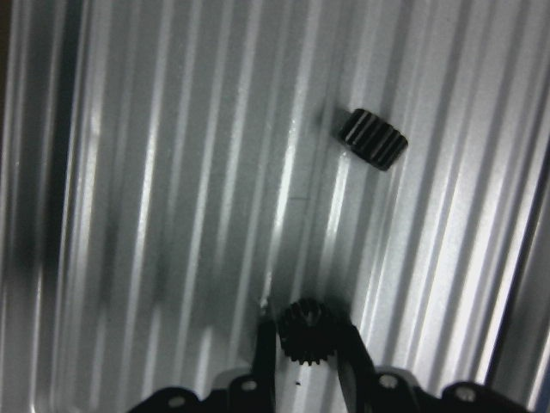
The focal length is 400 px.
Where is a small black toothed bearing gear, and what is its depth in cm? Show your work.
Position in the image: (306, 323)
Edge pixels: (306, 298), (306, 361)
Size in the image = 361 - 298 = 63 px
Physical size: about 2.2 cm
Depth = focal length * physical size / size in the image = 400 * 2.2 / 63 = 14.0 cm
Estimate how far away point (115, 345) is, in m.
0.155
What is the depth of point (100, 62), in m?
0.139
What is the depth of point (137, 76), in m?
0.140
